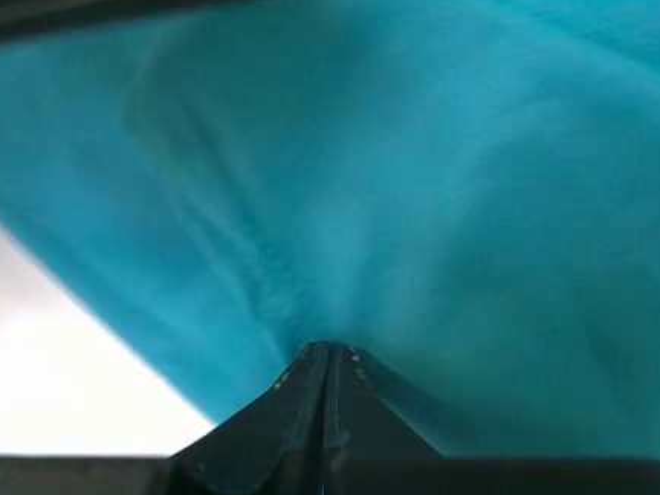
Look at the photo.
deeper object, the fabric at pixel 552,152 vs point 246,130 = Point 246,130.
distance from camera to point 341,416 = 9.7 cm.
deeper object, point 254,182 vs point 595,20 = Point 254,182.
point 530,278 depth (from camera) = 12.6 cm.
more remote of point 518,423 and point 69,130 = Point 69,130.
